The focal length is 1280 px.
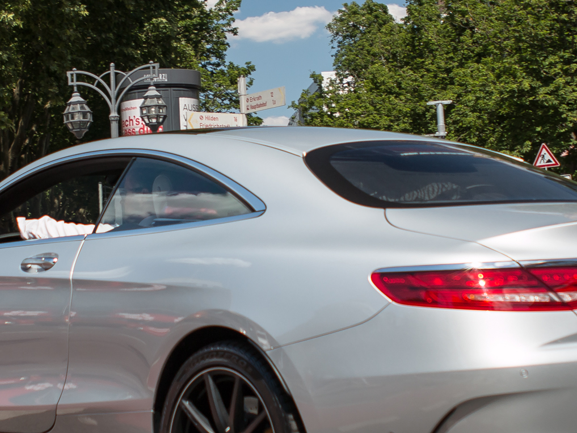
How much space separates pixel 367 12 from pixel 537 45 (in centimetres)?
4109

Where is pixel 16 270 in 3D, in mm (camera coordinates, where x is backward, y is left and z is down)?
(-5137, 1098, 220)

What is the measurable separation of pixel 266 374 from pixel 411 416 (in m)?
0.53

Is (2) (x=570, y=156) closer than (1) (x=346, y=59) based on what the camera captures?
Yes

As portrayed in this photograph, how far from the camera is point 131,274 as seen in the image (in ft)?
15.0

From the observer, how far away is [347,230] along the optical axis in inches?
159

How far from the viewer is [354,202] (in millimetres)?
4174

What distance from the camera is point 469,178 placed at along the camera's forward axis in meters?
4.58

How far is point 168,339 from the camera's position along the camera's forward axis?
4.36 meters

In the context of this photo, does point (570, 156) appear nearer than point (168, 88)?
No

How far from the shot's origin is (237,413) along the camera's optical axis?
4115mm

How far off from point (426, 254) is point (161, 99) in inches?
855

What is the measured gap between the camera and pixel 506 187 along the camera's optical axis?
4563 millimetres

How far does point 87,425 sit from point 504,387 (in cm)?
175

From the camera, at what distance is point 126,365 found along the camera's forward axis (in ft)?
14.9

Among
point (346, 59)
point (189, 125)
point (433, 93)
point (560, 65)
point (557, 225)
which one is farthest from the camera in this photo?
point (346, 59)

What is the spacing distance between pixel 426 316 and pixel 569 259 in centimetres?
46

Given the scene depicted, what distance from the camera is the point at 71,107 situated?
25.2 meters

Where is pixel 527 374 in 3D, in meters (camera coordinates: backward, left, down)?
(-3.60, -0.66, 0.44)

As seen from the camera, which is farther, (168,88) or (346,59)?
(346,59)

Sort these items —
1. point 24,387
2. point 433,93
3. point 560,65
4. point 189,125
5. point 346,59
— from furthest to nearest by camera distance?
point 346,59
point 433,93
point 560,65
point 189,125
point 24,387

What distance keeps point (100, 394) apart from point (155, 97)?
2048 centimetres

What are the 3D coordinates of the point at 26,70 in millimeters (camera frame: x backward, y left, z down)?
(-28863, 5967, -3324)
